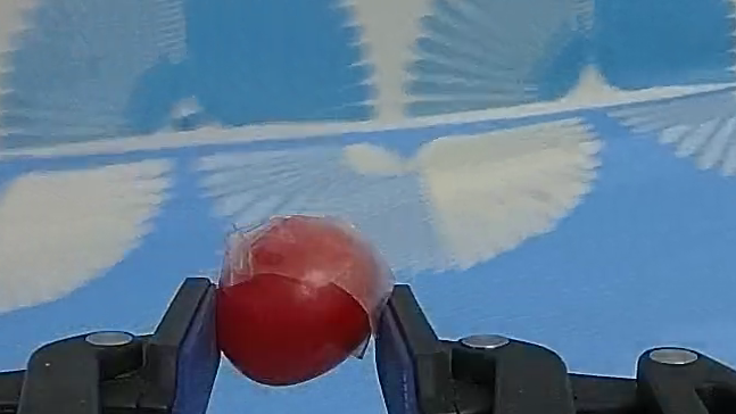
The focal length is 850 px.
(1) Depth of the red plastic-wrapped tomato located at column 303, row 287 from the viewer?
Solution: 5.2in
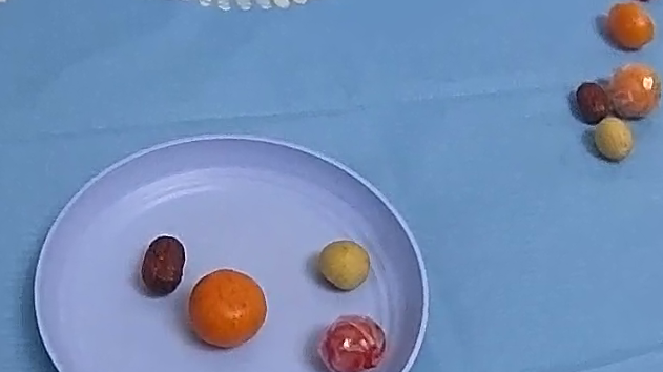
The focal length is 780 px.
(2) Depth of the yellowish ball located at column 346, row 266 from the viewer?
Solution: 15.9in
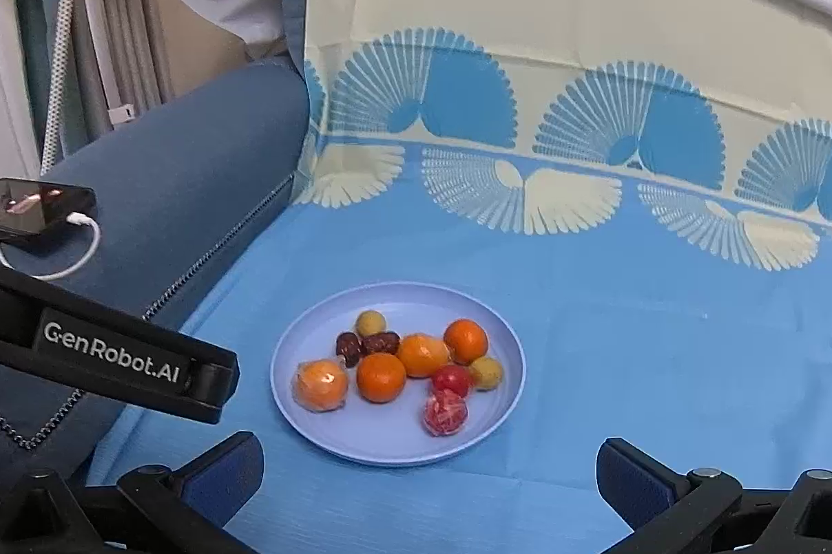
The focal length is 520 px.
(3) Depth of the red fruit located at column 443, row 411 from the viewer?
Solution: 14.0in
